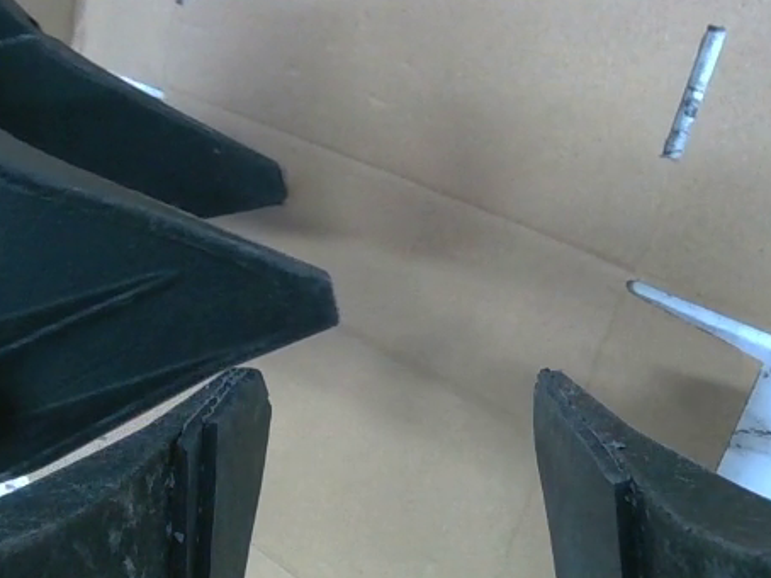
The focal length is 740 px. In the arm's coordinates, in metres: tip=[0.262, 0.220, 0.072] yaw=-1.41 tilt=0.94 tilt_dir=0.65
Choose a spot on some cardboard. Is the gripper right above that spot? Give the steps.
Cardboard: pixel (432, 33)
Going straight down, the gripper lands at: (524, 346)
Gap right in the picture ≈ -0.026 m
Gap up in the picture ≈ 0.085 m
Picture right, in the arm's axes = (cos(yaw), sin(yaw)) = (cos(-1.41), sin(-1.41)) = (0.160, -0.987)
Picture up, in the arm's axes = (-sin(yaw), cos(yaw)) = (0.987, 0.160)
Move = gap right × picture right + gap up × picture up = -0.026 × (0.160, -0.987) + 0.085 × (0.987, 0.160) = (0.080, 0.039) m
Goal = tip + move = (0.262, 0.220) + (0.080, 0.039) = (0.342, 0.259) m
Length of the move = √(0.080² + 0.039²) = 0.089 m
Lined up (within 0.02 m)? 0.089 ≥ 0.02, so no
